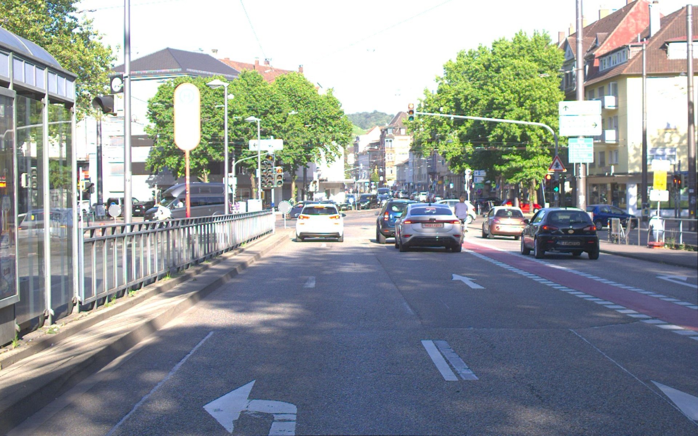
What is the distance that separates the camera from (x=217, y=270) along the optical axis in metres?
25.4

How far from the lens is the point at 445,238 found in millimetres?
37188

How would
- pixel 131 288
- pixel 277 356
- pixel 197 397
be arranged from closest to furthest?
pixel 197 397
pixel 277 356
pixel 131 288

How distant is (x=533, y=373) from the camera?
1135 cm

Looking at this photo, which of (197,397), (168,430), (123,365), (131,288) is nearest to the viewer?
(168,430)

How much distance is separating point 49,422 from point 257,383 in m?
2.41

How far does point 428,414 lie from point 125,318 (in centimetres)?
666

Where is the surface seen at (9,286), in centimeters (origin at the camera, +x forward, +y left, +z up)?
(1056, 286, -62)

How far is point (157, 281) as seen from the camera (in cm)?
1976

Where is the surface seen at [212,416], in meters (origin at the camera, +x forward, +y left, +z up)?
(8.84, 0.95, -1.43)

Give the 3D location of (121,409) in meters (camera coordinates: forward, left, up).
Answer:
(9.21, 1.67, -1.44)

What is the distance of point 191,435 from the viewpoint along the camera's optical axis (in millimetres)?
8215

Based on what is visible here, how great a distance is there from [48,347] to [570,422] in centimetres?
496

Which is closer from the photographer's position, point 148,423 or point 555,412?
point 148,423

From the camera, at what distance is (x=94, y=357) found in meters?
11.0

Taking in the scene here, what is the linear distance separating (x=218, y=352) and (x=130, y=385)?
2.49 metres

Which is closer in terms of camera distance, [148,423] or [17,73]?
[148,423]

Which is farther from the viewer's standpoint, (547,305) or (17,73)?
(547,305)

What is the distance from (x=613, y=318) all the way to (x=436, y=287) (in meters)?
6.18

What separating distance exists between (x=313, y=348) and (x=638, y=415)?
4852 millimetres

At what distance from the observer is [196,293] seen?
19049 millimetres

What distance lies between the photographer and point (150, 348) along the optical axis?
513 inches

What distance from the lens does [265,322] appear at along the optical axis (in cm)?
1589
